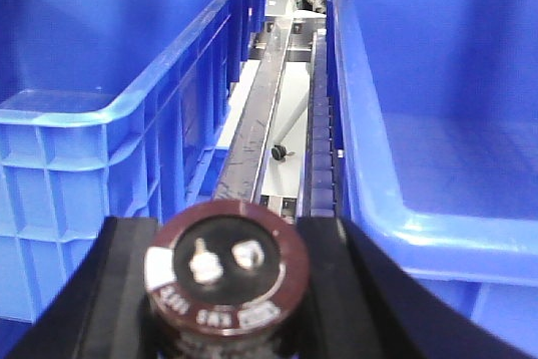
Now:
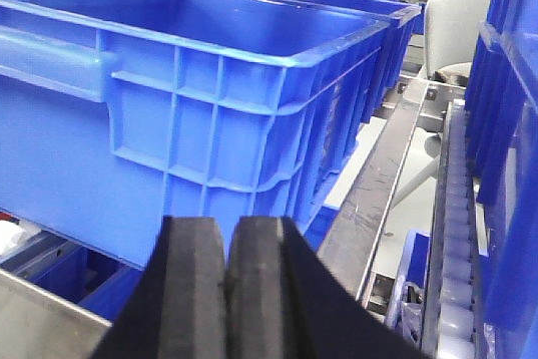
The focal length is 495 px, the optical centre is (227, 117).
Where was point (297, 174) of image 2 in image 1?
[155, 193]
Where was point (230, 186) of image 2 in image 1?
[84, 235]
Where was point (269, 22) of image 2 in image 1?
[119, 6]
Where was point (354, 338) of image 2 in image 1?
on the gripper
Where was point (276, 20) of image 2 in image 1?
[125, 2]
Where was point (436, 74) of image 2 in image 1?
[302, 0]
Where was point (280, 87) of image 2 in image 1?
[105, 143]
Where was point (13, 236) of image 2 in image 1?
out of view
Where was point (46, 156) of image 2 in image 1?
out of view
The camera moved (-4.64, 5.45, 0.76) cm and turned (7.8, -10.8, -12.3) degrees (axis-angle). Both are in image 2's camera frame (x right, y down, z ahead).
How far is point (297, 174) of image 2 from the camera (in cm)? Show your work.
Same point in image 1: (155, 193)
Lens distortion: small
Corrected for the turn = (155, 193) rotated by (-7.8, 10.8, 12.3) degrees = (225, 255)
Disparity in y = 255 - 174 = 81 px
Pixels from centre = 255 - 117 = 138 px
Depth = (focal length × move down - pixels from centre × move ahead) / disparity = (495 × 5.45 - 138 × 0.76) / 81 = (2697.75 - 104.88) / 81 = 2592.87 / 81 = 32.0 cm
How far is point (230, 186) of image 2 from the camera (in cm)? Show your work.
Same point in image 1: (84, 235)
Lens distortion: small
Corrected for the turn = (84, 235) rotated by (-7.8, 10.8, 12.3) degrees = (148, 278)
Disparity in y = 278 - 186 = 92 px
Pixels from centre = 278 - 117 = 161 px
Depth = (focal length × move down - pixels from centre × move ahead) / disparity = (495 × 5.45 - 161 × 0.76) / 92 = (2697.75 - 122.36) / 92 = 2575.39 / 92 = 28.0 cm
